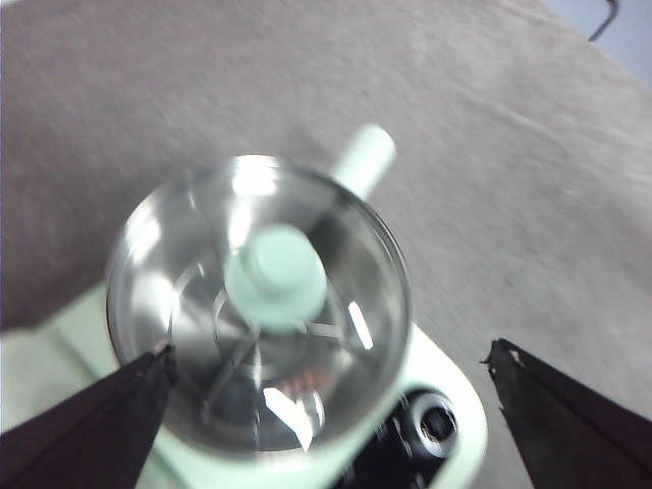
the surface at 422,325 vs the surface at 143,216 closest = the surface at 143,216
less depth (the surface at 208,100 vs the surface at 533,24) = the surface at 208,100
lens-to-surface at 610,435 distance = 76 millimeters
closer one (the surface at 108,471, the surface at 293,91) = the surface at 108,471
